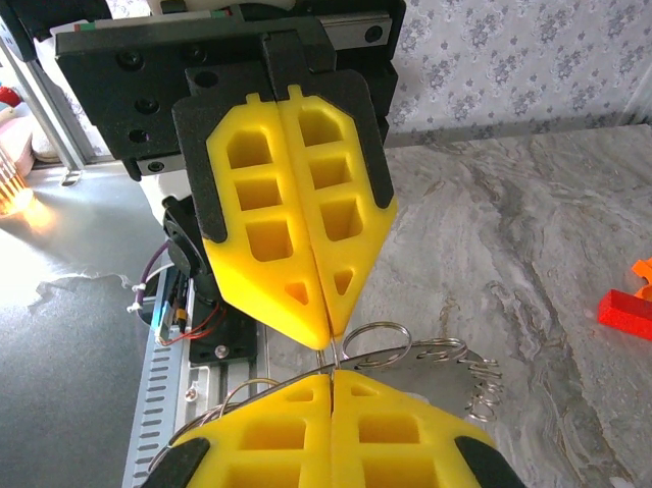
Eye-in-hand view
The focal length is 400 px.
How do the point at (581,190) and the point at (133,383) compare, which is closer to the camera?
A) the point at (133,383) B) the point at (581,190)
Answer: A) the point at (133,383)
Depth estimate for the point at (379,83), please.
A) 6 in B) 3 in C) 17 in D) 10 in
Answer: A) 6 in
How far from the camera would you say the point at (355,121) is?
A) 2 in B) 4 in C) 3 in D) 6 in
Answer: B) 4 in
